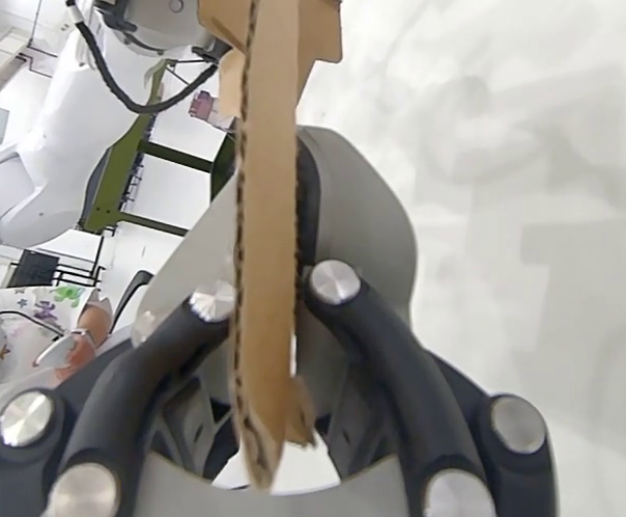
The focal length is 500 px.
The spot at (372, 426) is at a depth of 3.2 inches.
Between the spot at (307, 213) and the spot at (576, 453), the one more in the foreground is the spot at (307, 213).
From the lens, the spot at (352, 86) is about 17.0 inches away.
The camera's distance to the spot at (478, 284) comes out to 10.4 inches.
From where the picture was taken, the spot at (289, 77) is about 3.5 inches away.
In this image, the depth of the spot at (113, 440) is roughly 2.7 inches.
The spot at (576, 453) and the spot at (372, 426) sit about 6.2 inches from each other.
